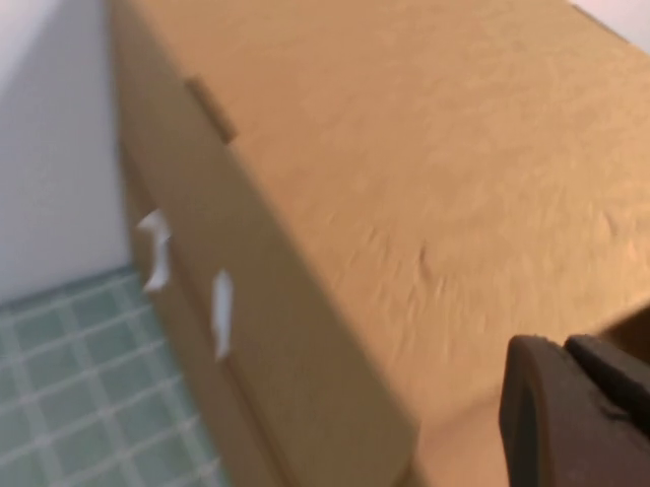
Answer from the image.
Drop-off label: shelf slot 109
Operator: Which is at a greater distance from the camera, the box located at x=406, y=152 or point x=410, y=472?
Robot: Of the two, the box located at x=406, y=152 and point x=410, y=472, the farther is the box located at x=406, y=152.
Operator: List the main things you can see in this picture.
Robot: There is a large brown cardboard-like object, a green surface with grid lines, a pale grey background and dark gripper fingers.
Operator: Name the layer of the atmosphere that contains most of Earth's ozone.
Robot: The stratosphere
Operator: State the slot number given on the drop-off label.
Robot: The label gives shelf slot 109.
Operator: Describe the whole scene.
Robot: A large brown cardboard-like object fills most of the blurry view, with a couple of small whitish strips on its side. A green gridded surface lies at the lower left with a pale grey area above it. Dark gripper fingers reach in from the lower right corner.
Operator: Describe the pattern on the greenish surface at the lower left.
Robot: A grid of pale lines
